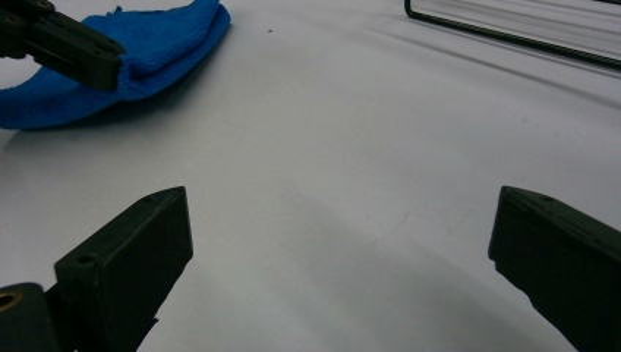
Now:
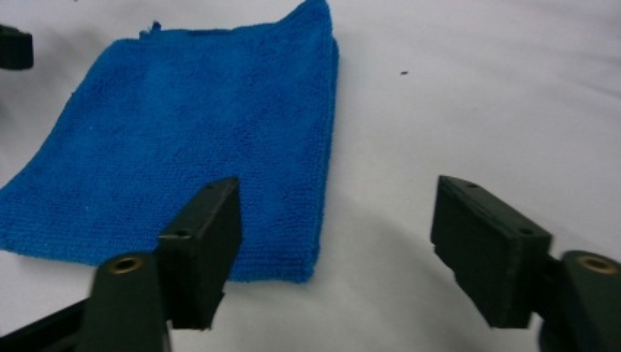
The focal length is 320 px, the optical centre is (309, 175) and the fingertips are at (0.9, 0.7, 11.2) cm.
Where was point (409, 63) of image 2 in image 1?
[275, 25]
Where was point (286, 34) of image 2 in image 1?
[193, 11]
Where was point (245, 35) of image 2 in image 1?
[172, 13]
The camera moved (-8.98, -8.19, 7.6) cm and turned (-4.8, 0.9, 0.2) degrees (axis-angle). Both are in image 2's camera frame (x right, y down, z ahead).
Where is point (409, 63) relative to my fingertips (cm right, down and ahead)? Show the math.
Same point in image 1: (275, 25)
Lens distortion: small
Corrected for the turn = (275, 25) rotated by (4.8, -0.9, -0.2) degrees = (268, -9)
Shift in x = 268 - 409 = -141 px
Pixels from centre = 268 - 309 = -41 px
Depth = (focal length * move right - pixels from centre * move ahead) / shift = (320 * (-8.98) - (-41) * 7.6) / (-141) = (-2873.6 - (-311.6)) / (-141) = -2562 / (-141) = 18.2 cm
Right of the camera = (x - centre x) * depth / focal length = (409 - 309) * 18.2 / 320 = 5.7 cm
Down from the camera = (y - centre y) * depth / focal length = (63 - 175) * 18.2 / 320 = -6.4 cm
Offset = (right, down, depth) - fingertips = (5.7, -6.4, 18.2) - (0.9, 0.7, 11.2) = (4.8, -7.1, 7.0) cm
Between the fingers? no
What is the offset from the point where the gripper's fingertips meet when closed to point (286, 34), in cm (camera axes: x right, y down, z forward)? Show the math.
Same point in image 1: (193, 11)
Lens distortion: small
Corrected for the turn = (193, 11) rotated by (4.8, -0.9, -0.2) degrees = (181, -25)
Shift in x = 181 - 286 = -105 px
Pixels from centre = 181 - 309 = -128 px
Depth = (focal length * move right - pixels from centre * move ahead) / shift = (320 * (-8.98) - (-128) * 7.6) / (-105) = (-2873.6 - (-972.8)) / (-105) = -1900.8 / (-105) = 18.1 cm
Right of the camera = (x - centre x) * depth / focal length = (286 - 309) * 18.1 / 320 = -1.3 cm
Down from the camera = (y - centre y) * depth / focal length = (34 - 175) * 18.1 / 320 = -8.0 cm
Offset = (right, down, depth) - fingertips = (-1.3, -8.0, 18.1) - (0.9, 0.7, 11.2) = (-2.2, -8.7, 6.9) cm
Between the fingers? no
